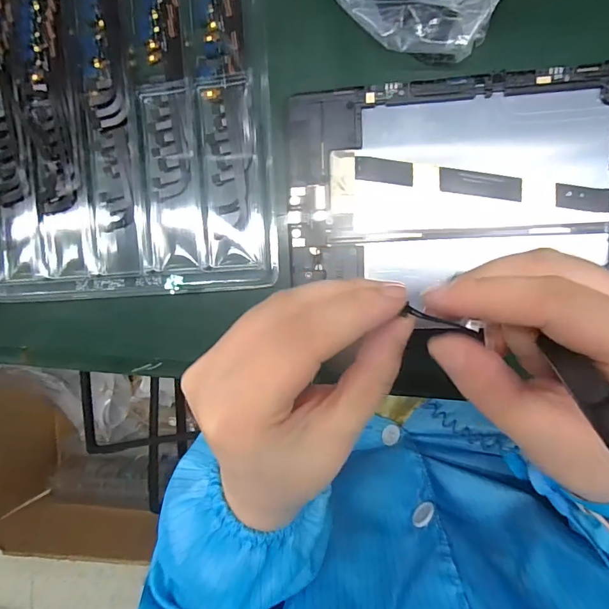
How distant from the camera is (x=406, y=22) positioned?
0.780 ft

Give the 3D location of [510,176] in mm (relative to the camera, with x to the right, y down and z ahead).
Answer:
(118, -73, 234)

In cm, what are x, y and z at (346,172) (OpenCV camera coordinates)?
(2.6, -8.0, 25.2)

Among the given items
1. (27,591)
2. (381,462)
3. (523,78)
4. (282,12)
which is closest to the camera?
(523,78)

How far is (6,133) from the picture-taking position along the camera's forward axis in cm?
31.0

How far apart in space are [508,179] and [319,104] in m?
0.119

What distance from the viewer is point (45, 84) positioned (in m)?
0.301

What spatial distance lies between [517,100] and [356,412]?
0.203 meters

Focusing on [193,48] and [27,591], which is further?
[27,591]

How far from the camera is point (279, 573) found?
0.207m

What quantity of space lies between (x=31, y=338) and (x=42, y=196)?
0.356 ft

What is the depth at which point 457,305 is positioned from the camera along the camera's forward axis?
135 millimetres

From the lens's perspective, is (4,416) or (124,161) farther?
(4,416)

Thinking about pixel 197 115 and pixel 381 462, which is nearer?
pixel 197 115

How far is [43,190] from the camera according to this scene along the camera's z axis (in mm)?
303

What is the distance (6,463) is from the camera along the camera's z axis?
0.641 meters

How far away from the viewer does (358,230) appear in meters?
0.252

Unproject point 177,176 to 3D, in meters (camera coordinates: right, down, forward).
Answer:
(-0.089, -0.090, 0.294)

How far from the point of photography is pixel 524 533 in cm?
27.2

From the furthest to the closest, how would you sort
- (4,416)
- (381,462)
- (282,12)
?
(4,416), (381,462), (282,12)

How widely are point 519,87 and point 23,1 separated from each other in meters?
0.337

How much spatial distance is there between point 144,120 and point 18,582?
1.426 meters

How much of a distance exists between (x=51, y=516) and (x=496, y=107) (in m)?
0.848
